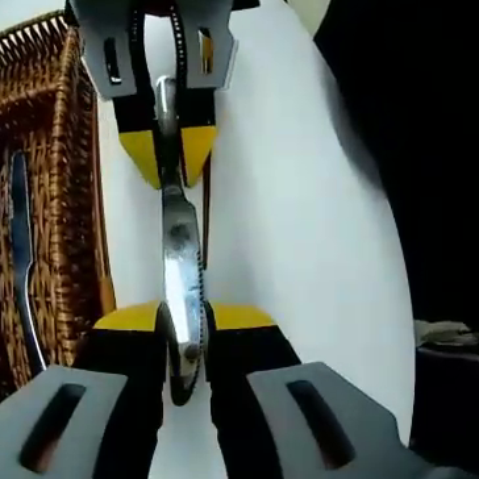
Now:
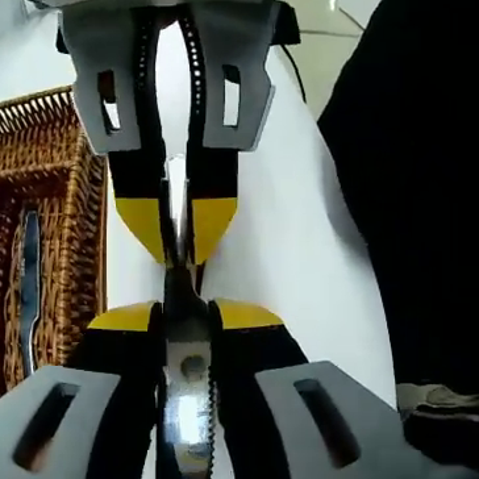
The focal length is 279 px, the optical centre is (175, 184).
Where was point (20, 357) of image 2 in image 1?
[17, 312]
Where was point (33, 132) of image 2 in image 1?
[13, 69]
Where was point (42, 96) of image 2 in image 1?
[21, 28]
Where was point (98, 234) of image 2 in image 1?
[90, 161]
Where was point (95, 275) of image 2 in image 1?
[90, 207]
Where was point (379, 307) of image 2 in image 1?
[393, 231]
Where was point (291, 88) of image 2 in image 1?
[285, 10]
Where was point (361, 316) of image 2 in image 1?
[375, 239]
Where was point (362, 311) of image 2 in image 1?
[376, 234]
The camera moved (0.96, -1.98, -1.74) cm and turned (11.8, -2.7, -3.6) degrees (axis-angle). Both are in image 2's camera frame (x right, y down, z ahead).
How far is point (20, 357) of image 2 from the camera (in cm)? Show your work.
Match in image 1: (17, 312)
Lens distortion: too large to triangulate
Depth ≈ 16.7 cm
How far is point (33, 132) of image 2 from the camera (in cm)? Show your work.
Match in image 1: (13, 69)
Lens distortion: too large to triangulate
Depth ≈ 28.6 cm
